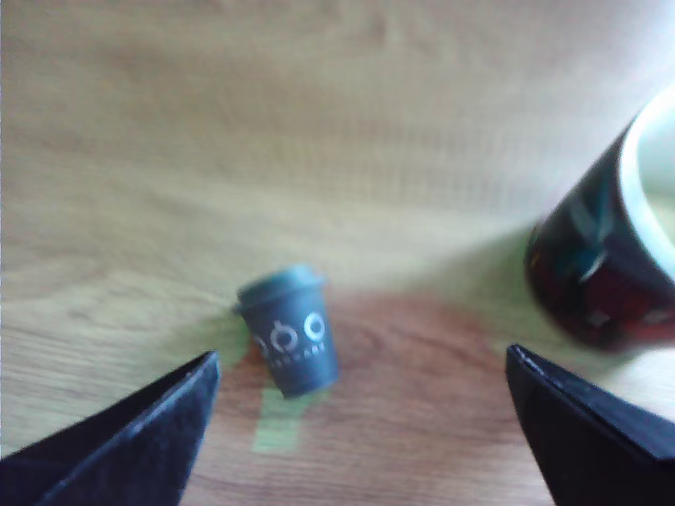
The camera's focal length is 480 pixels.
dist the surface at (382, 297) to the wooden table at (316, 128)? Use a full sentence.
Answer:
A string stretched from the surface at (382, 297) to the wooden table at (316, 128) would measure 85 mm.
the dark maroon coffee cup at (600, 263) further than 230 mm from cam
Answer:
No
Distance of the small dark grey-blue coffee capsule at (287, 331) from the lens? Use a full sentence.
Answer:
From where the picture was taken, the small dark grey-blue coffee capsule at (287, 331) is about 157 mm away.
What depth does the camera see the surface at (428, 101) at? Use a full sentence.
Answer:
Along the camera's viewing axis, the surface at (428, 101) is 229 mm out.
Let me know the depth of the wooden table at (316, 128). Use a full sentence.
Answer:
In this image, the depth of the wooden table at (316, 128) is roughly 220 mm.
